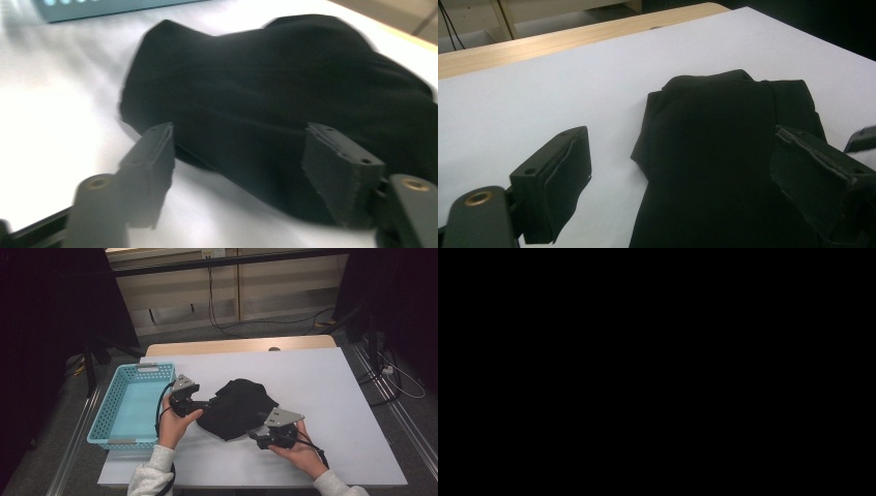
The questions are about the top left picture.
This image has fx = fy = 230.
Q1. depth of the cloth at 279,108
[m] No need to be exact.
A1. 0.17m or so.

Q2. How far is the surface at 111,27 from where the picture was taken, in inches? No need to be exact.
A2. Roughly 10in from the viewpoint.

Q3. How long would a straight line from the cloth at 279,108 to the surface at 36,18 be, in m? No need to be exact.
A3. Around 0.29m.

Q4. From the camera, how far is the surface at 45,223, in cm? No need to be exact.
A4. 5cm or so.

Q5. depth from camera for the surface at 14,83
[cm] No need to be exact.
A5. The depth is 18cm.

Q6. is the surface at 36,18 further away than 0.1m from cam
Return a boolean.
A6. true

